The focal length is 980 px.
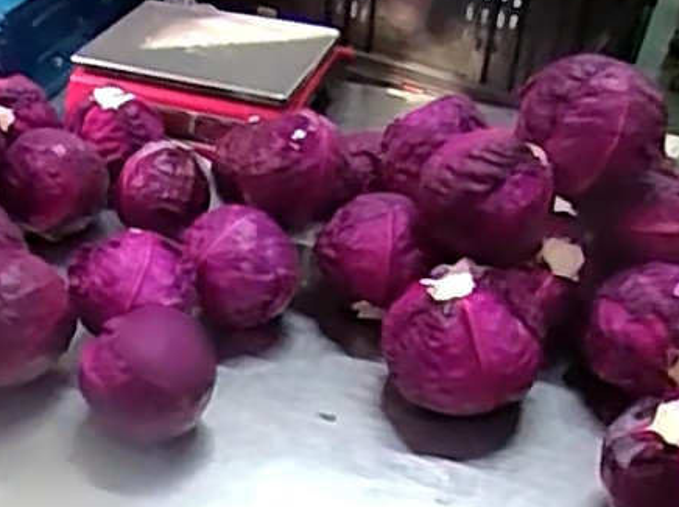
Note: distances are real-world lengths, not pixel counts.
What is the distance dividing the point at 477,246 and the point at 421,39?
668 mm

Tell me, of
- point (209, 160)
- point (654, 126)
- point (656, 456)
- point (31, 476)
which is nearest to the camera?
point (656, 456)

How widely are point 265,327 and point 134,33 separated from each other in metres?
0.533

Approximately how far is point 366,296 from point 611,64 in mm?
305

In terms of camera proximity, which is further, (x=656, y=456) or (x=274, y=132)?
(x=274, y=132)

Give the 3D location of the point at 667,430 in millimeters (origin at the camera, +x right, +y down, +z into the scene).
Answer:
(235, 128, 733)

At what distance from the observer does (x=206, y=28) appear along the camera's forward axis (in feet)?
4.417

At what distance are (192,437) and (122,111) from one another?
47.0 cm

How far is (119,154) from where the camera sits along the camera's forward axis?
1.072m

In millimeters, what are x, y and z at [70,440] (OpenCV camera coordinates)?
(-239, 167, 849)

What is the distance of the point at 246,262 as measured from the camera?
0.905m

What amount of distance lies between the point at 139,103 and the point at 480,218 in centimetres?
51.7

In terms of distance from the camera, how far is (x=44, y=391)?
0.885 metres

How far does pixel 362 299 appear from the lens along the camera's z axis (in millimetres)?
960

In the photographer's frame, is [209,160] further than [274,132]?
Yes

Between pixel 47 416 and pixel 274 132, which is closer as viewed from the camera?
pixel 47 416

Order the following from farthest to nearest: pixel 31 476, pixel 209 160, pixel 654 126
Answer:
pixel 209 160 > pixel 654 126 > pixel 31 476

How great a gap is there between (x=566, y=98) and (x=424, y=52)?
59.6 centimetres

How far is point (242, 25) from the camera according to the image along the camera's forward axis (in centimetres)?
133.6

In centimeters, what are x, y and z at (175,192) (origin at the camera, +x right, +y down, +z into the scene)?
(-17.8, -6.7, 104.3)

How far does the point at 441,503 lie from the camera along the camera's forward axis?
81.2 cm

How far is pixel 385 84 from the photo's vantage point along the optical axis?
4.871ft

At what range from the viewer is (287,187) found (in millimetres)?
963
